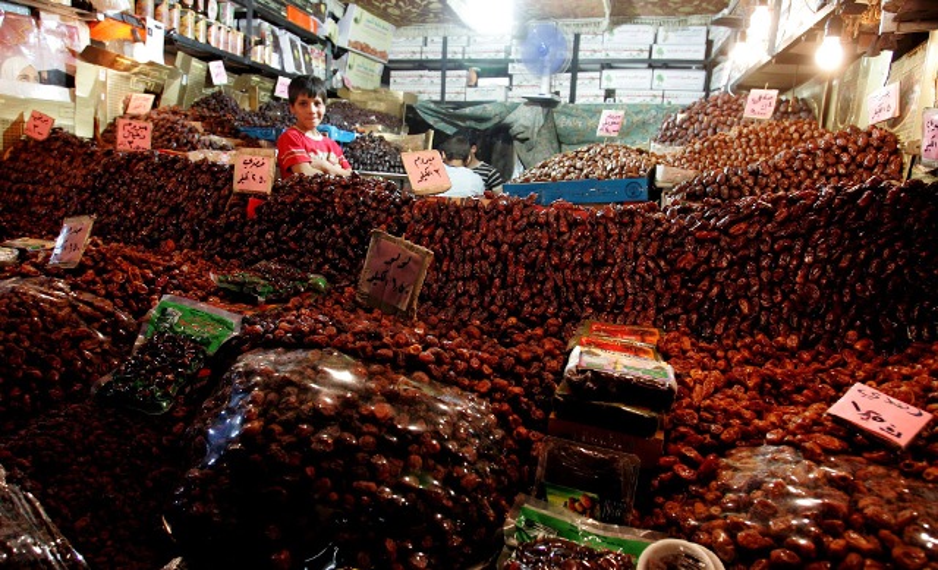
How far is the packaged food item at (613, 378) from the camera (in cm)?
167.5
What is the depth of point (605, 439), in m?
1.683
